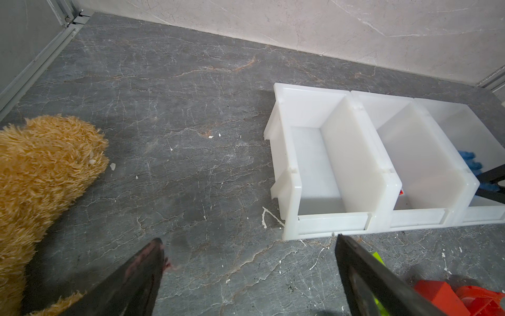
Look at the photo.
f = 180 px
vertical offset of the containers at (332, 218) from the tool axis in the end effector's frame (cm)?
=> 6.7 centimetres down
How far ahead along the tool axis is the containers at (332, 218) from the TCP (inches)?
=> 3.4 inches
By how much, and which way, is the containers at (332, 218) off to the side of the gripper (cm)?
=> 9.2 centimetres to the right
